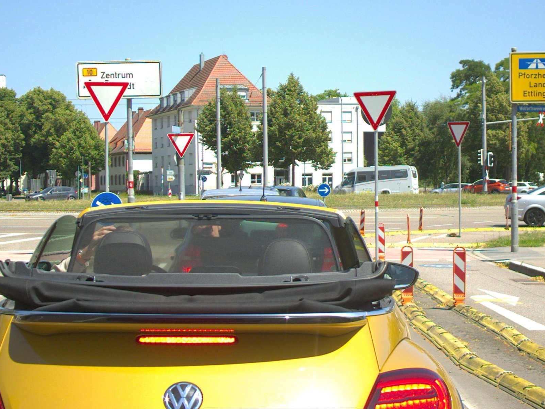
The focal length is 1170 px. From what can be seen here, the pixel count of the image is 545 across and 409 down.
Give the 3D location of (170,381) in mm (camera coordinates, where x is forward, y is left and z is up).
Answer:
(3444, 300, -519)

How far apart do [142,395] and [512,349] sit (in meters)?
8.08

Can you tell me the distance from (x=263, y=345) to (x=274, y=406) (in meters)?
0.18

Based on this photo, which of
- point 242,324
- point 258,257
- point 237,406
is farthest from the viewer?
point 258,257

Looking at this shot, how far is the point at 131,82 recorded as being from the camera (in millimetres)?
25460

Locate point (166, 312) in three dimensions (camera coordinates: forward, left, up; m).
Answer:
(3.72, 0.34, -0.34)

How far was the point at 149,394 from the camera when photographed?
11.2ft

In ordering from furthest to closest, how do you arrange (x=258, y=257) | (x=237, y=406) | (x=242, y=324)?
(x=258, y=257) → (x=242, y=324) → (x=237, y=406)

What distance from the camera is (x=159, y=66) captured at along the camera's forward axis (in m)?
25.5

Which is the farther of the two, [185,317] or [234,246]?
[234,246]

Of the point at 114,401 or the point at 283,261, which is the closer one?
the point at 114,401

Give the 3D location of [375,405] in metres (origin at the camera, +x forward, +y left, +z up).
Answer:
(3.45, -0.30, -0.59)

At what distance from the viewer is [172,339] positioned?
3.49 m

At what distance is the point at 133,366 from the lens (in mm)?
3431

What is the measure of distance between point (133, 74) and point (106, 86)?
4.24 meters

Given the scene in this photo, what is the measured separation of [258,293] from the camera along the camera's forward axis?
3.82 metres

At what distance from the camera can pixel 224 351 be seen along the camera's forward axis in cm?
350

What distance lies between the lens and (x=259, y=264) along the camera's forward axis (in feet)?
15.2

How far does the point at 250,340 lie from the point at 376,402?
433 millimetres

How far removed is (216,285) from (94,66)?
21.3 m

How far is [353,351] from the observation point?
141 inches

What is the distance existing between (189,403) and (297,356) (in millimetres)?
349

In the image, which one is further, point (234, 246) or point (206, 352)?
point (234, 246)
